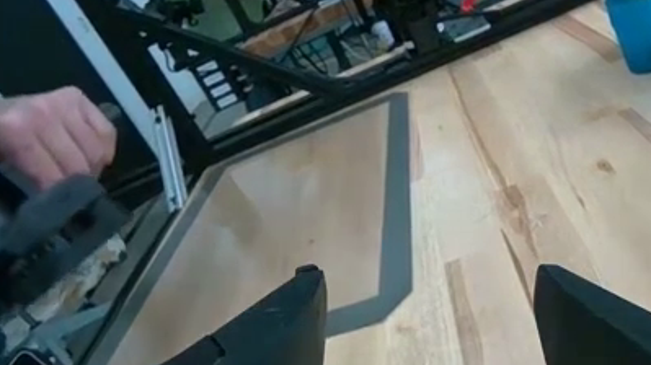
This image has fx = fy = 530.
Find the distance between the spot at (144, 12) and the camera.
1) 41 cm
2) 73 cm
2)
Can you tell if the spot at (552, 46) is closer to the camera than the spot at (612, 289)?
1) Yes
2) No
2)
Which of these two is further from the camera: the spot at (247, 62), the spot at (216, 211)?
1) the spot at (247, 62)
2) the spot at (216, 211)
1)
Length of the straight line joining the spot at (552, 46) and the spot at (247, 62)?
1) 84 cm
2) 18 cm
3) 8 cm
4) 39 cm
4)
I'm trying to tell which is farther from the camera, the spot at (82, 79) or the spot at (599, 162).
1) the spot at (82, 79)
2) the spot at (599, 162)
1)
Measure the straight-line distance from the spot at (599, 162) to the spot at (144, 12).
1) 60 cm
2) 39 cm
1)
